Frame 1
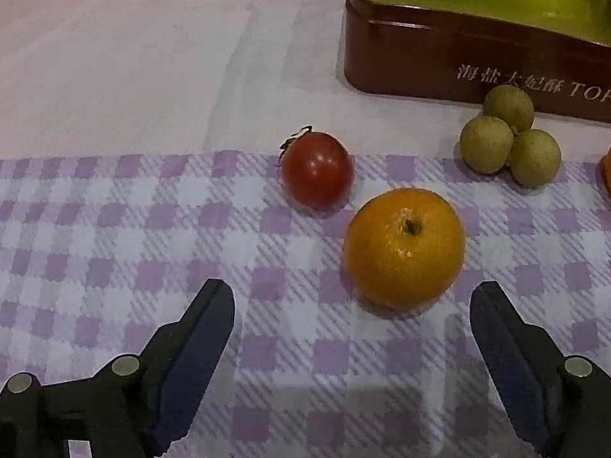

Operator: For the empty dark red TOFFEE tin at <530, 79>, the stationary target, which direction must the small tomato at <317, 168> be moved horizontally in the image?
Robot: Right.
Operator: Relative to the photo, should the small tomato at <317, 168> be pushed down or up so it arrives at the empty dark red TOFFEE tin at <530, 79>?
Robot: Up.
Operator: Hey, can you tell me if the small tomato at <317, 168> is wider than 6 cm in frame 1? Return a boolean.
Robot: False
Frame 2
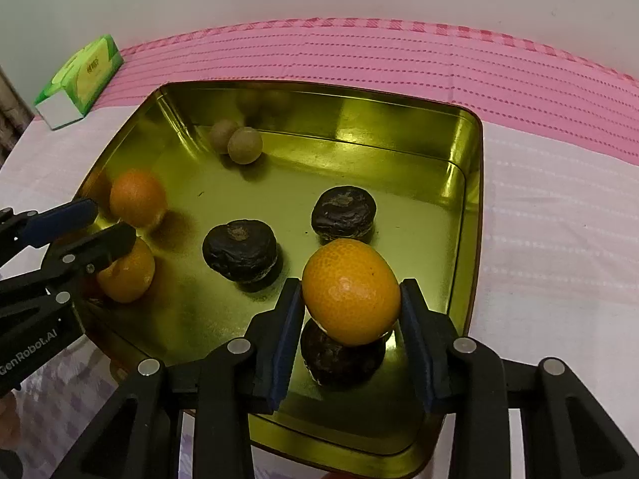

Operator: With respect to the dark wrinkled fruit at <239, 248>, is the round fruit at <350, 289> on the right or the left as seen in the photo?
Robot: Right.
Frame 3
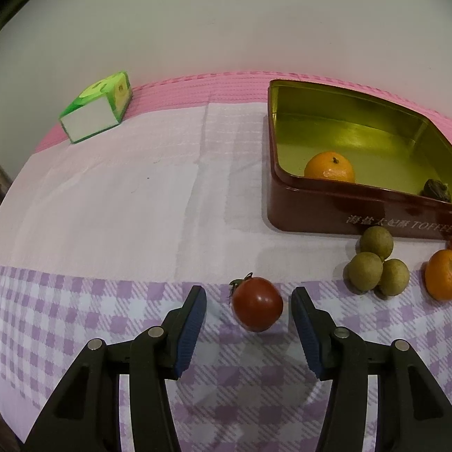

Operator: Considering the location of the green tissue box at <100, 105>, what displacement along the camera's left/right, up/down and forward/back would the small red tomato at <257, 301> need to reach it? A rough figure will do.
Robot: Left: 22 cm, then up: 22 cm, then forward: 11 cm.
